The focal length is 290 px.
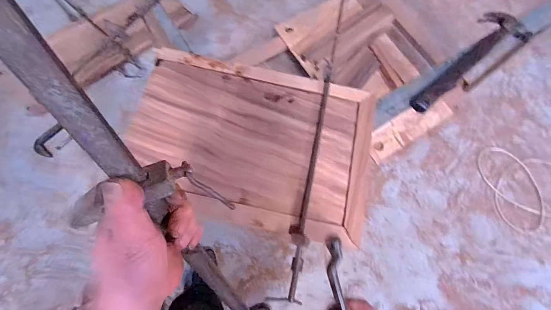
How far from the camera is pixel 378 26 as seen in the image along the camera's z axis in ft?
4.360

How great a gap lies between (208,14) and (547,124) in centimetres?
185.9

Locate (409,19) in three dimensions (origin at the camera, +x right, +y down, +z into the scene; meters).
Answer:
(0.764, -0.773, 1.650)

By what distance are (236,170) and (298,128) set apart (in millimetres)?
155

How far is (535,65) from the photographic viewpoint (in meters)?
1.470

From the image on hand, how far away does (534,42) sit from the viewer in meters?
1.470

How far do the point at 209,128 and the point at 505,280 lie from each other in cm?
138.0

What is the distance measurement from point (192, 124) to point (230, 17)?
124.9cm

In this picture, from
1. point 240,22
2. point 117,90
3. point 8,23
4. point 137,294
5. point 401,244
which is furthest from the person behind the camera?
point 240,22

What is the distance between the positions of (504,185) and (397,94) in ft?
3.370

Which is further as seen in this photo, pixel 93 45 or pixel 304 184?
pixel 93 45

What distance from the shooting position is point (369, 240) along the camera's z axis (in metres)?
1.250

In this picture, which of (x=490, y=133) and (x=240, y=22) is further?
(x=240, y=22)

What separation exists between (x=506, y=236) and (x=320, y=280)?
830mm

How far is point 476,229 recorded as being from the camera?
1.256 m

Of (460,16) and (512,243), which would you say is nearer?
(512,243)

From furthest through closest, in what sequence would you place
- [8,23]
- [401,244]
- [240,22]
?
[240,22], [401,244], [8,23]

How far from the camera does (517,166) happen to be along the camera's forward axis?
1.356 meters

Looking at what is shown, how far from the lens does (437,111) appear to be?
1271 millimetres

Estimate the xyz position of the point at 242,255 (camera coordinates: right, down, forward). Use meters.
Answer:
(-0.138, 0.424, 1.223)

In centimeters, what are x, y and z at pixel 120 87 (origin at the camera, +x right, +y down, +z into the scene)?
(-75.2, -32.5, 140.2)

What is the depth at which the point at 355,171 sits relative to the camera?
1.942ft

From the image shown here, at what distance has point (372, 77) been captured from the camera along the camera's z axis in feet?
4.355
